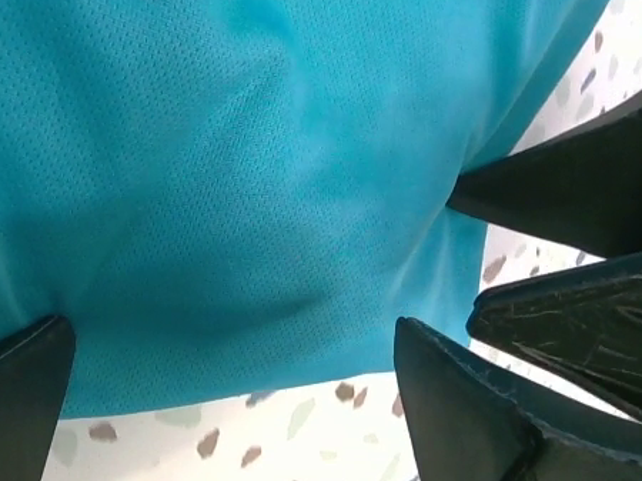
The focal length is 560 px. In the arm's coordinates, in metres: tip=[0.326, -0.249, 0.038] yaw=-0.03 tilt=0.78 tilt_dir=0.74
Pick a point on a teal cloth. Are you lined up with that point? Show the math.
Teal cloth: pixel (180, 122)
Spot straight below the gripper: (202, 309)
Error right in the image ≈ -0.006 m
Error up in the image ≈ 0.053 m
Image right, in the arm's axes = (cos(yaw), sin(yaw)) = (cos(-0.03), sin(-0.03)) = (1.000, -0.030)
Image up, in the arm's axes = (-sin(yaw), cos(yaw)) = (0.030, 1.000)
Move = error right · image right + error up · image up = -0.006 · (1.000, -0.030) + 0.053 · (0.030, 1.000) = (-0.004, 0.053) m
New position = tip + move = (0.326, -0.249) + (-0.004, 0.053) = (0.322, -0.196) m
Length of the move = √((-0.004)² + 0.053²) = 0.053 m
Lined up (within 0.02 m)? 0.053 ≥ 0.02, so no
